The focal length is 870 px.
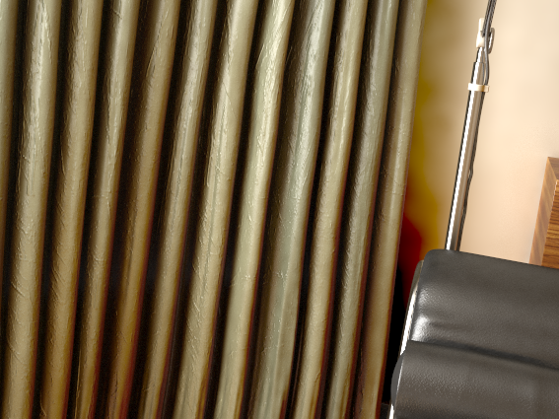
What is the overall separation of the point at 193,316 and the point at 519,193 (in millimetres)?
962

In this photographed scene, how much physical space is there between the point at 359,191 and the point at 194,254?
1.46 ft

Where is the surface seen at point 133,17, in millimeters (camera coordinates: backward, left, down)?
(-1816, 310, -408)

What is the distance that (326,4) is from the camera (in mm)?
2038

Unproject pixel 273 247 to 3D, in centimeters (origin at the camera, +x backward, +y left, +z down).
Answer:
(-219, 2, 9)

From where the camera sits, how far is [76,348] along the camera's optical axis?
2000 mm

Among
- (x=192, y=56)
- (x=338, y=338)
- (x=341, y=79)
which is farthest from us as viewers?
(x=338, y=338)

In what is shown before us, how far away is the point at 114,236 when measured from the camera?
2.03m

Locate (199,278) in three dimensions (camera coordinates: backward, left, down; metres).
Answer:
(-2.13, 0.20, 0.17)

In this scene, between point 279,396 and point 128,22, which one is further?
point 279,396

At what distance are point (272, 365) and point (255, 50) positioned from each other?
0.79m

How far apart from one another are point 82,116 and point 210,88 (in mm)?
364

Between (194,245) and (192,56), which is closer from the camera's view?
(192,56)

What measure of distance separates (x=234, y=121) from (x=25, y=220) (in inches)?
21.2

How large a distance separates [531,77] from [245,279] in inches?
37.6

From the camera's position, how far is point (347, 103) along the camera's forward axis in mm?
2126

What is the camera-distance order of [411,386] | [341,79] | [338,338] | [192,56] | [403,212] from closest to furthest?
[411,386], [192,56], [341,79], [338,338], [403,212]

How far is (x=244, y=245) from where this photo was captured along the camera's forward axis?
2133mm

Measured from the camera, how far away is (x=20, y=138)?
5.79 feet

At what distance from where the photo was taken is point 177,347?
7.28 ft

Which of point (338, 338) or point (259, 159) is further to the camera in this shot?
point (338, 338)

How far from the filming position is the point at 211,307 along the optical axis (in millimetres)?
2139

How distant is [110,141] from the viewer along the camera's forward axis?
187 cm
